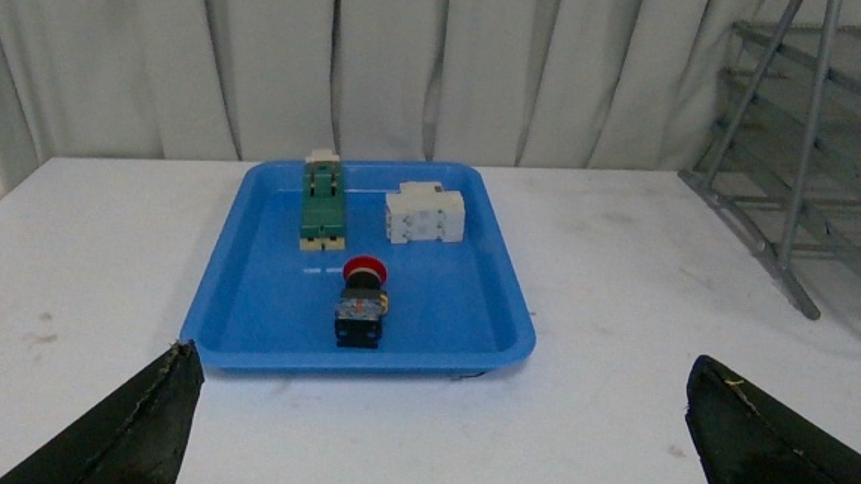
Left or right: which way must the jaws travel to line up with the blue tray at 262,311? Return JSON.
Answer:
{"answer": "left"}
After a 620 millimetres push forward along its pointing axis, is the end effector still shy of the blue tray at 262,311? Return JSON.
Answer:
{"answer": false}
